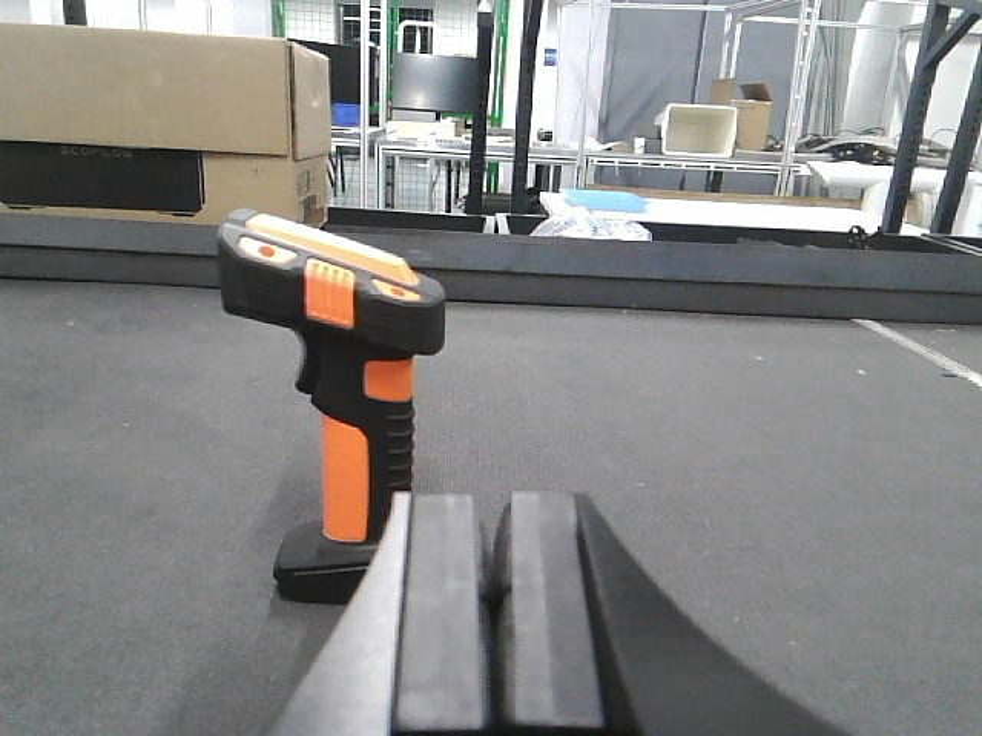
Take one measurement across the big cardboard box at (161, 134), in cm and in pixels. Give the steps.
True size ≈ 22.0 cm
Edges: (157, 220), (167, 35)
Apparent size = sqrt((167 - 157)^2 + (220 - 35)^2) = 185 px
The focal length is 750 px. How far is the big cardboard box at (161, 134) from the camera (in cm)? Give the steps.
Distance = focal length * true size / apparent size = 750 * 22.0 / 185 = 89.2 cm
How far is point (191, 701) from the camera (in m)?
0.314
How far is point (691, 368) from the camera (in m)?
0.760
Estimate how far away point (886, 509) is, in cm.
50.4
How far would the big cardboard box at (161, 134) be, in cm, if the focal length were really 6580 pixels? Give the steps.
Distance = focal length * true size / apparent size = 6580 * 22.0 / 185 = 782.5 cm
